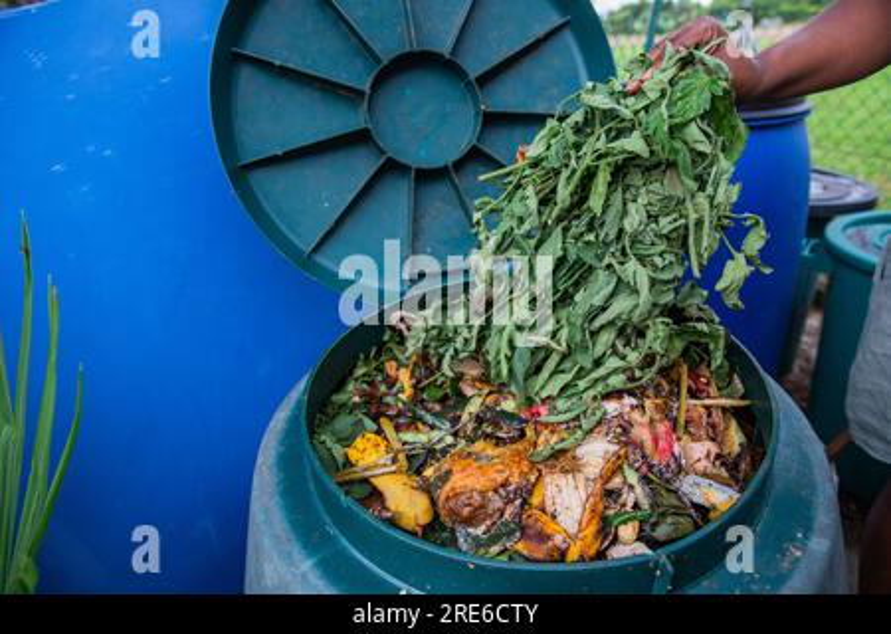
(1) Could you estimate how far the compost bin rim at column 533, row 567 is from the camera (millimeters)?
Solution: 937mm.
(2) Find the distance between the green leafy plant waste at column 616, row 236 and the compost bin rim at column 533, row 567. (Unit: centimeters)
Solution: 36.3cm.
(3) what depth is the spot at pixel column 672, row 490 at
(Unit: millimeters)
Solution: 1073mm.
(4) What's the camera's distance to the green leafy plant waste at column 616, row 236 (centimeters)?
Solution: 111.8cm.
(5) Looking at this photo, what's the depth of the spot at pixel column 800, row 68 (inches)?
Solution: 50.9in.
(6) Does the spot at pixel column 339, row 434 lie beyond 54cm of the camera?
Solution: Yes.
